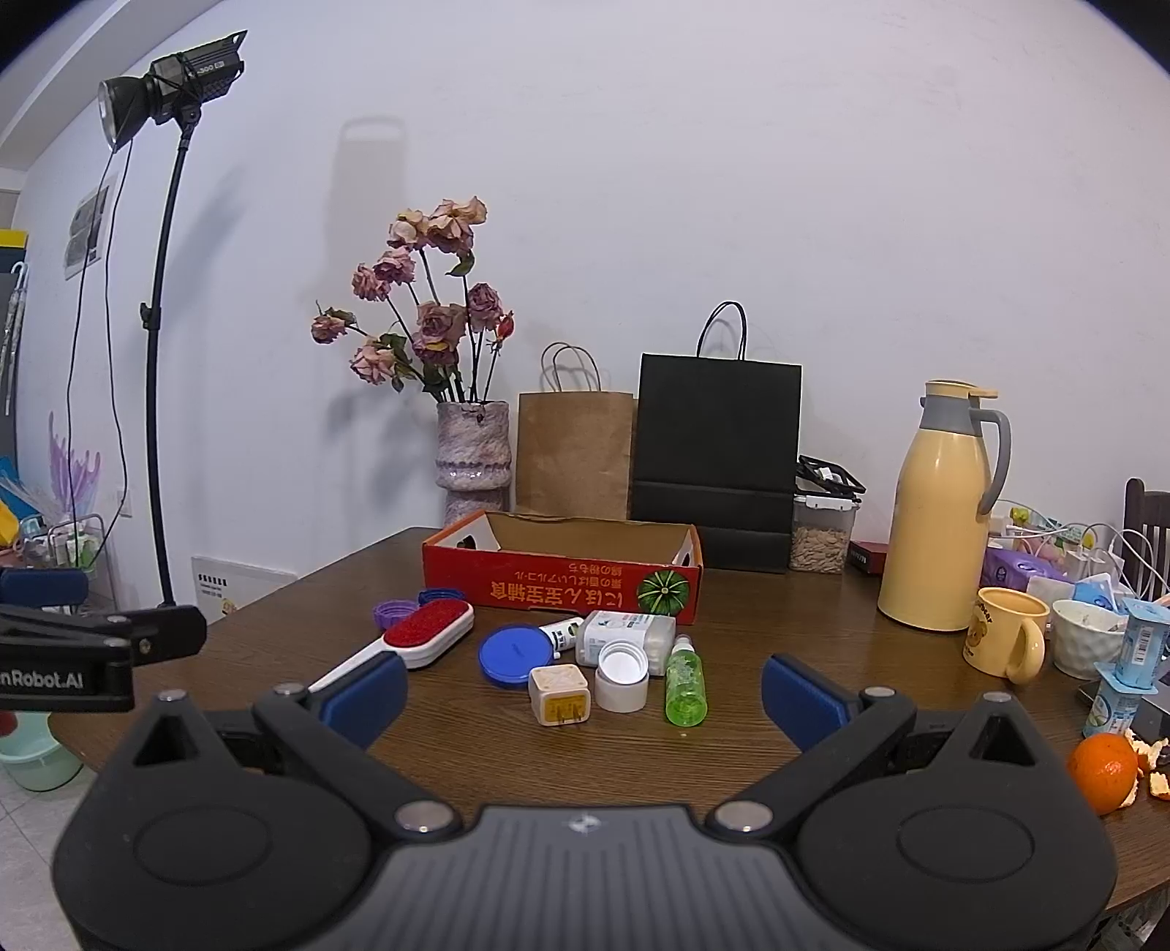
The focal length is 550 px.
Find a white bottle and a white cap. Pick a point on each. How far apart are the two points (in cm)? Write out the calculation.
White bottle: pixel (651, 632), depth ≈ 47.8 cm
White cap: pixel (623, 665), depth ≈ 43.5 cm
Gap in the image plane ≈ 3.4 cm
Depth gap = 47.8 - 43.5 = 4.3 cm
Total distance = √(gap in the image plane² + depth gap²) = √(3.4² + 4.3²) = 5.5 cm
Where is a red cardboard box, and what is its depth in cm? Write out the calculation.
Pixel: (505, 559)
Edge pixels: (422, 551), (701, 575)
Size in pixels = √((701 - 422)² + (575 - 551)²) = 280 px
Real size ≈ 32.5 cm
Depth = focal length · real size / size in pixels = 550 · 32.5 / 280 = 63.8 cm
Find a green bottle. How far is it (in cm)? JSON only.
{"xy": [684, 668], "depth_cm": 43.6}
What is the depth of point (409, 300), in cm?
95.4
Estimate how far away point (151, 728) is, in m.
0.061
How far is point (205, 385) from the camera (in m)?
1.097
